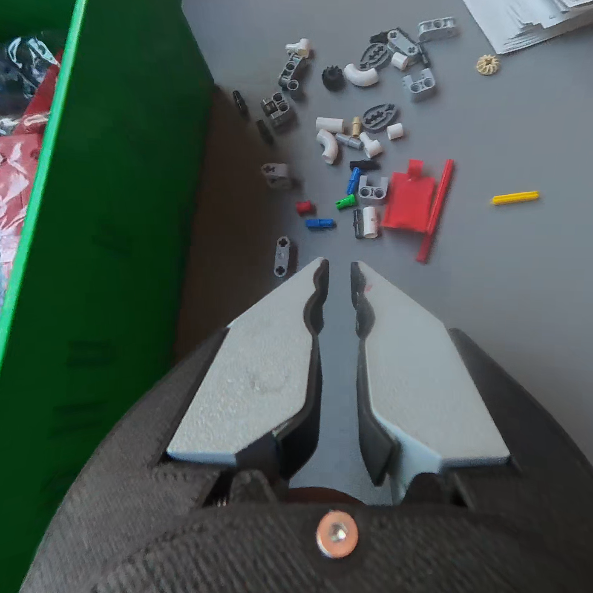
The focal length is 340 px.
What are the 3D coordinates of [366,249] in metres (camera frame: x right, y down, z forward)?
(0.041, -0.026, 0.190)

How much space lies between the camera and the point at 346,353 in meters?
0.182

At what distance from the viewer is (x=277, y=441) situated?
0.224 feet

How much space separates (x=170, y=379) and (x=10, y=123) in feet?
0.619

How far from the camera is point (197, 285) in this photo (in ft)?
0.688

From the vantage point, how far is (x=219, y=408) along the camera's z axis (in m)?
0.076

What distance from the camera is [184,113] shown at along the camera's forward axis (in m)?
0.197

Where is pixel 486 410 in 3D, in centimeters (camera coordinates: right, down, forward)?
(4.1, 2.4, 6.8)

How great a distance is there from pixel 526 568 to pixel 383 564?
0.019m

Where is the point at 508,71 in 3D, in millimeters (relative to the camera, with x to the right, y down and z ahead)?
(128, -135, 190)

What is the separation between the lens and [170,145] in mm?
185

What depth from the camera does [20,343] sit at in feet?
0.362

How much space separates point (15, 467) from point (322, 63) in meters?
0.247

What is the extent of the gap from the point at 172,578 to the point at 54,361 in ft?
0.319

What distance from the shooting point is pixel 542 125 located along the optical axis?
0.587 feet

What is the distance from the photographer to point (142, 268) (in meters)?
0.170
